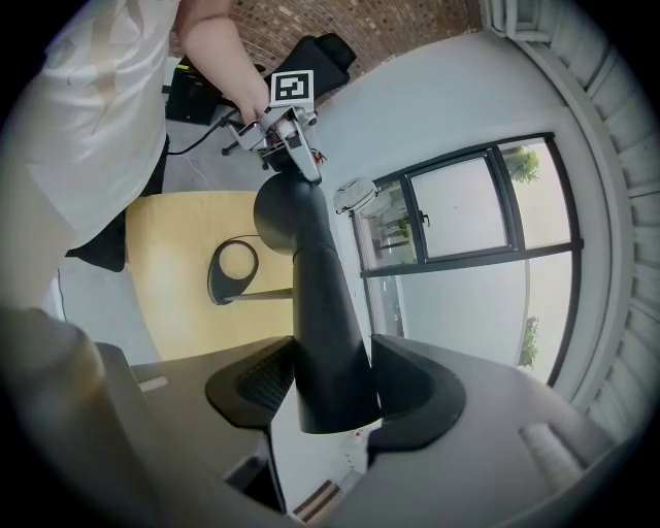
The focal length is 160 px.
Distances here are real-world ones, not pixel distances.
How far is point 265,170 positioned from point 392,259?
1.60 m

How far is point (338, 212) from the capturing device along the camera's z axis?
1530 mm

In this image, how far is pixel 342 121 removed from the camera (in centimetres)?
129.6

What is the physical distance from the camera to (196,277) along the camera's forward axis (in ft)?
1.20

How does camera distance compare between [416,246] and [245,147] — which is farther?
[416,246]

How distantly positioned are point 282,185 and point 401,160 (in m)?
1.35

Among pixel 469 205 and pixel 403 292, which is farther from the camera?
pixel 403 292

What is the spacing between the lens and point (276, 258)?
22.83 inches

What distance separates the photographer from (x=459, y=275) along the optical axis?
1.15 meters

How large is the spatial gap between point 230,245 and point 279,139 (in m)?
0.36

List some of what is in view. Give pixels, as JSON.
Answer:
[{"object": "table", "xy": [166, 249]}]

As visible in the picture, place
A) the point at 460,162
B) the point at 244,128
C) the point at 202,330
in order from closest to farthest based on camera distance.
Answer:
the point at 244,128 → the point at 202,330 → the point at 460,162

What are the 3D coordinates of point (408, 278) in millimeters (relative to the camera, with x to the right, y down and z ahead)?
(759, 169, 1451)

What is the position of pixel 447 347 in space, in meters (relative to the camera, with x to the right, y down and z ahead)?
(1.164, 0.866, 1.254)

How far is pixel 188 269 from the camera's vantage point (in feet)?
1.15

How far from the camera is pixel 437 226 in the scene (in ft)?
3.92

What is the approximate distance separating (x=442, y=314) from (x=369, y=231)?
44.79 inches

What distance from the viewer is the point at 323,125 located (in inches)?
57.22
